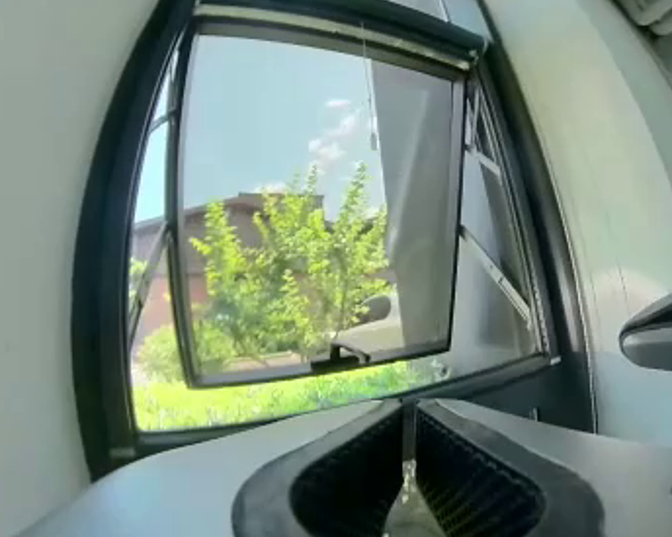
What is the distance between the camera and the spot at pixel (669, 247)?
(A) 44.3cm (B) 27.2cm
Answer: B
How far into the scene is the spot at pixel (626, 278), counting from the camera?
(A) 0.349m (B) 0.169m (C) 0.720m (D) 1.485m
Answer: A
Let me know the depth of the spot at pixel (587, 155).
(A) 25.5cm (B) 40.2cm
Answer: B
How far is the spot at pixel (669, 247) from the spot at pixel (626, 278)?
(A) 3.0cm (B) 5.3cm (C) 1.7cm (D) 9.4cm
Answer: D
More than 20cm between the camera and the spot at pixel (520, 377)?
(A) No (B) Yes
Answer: B
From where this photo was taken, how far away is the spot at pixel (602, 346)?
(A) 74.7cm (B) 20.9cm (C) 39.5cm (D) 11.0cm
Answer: C
